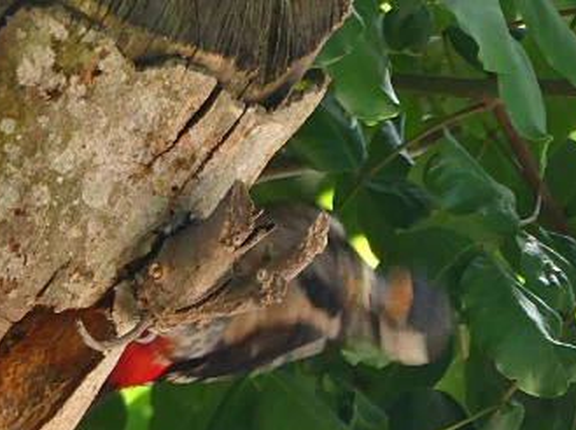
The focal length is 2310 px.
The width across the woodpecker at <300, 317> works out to 2.5 in.
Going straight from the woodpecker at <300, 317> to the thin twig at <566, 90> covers 10.6 in.
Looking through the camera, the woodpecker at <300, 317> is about 38.0 in away.
